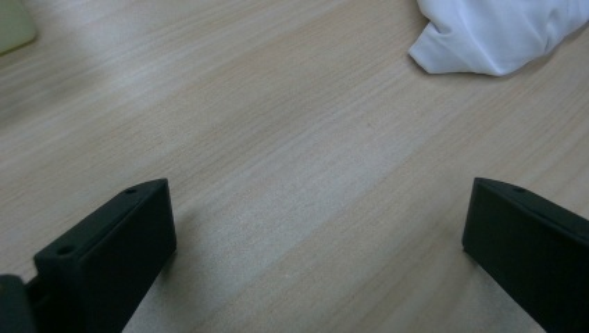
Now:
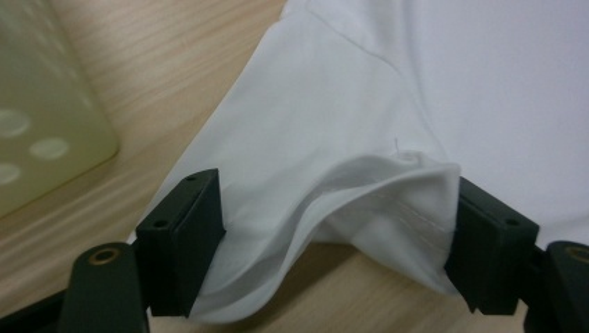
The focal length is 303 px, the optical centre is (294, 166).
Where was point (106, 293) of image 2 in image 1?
on the gripper
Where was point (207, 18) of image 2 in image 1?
out of view
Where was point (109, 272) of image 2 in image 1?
on the gripper
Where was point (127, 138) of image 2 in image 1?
[47, 30]
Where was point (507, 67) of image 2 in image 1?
out of view
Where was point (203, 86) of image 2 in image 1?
out of view
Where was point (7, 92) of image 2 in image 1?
out of view
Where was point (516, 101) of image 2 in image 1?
out of view
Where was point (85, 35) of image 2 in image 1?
out of view
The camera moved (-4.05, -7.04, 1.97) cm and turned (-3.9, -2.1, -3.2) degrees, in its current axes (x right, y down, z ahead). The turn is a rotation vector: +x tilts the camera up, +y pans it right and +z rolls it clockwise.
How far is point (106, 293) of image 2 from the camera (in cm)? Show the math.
Match in image 1: it moves with the camera, so can't triangulate
Depth by eye: about 5.3 cm
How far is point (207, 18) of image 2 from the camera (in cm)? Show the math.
Match in image 1: out of view, so can't triangulate
Depth by eye: about 15.1 cm
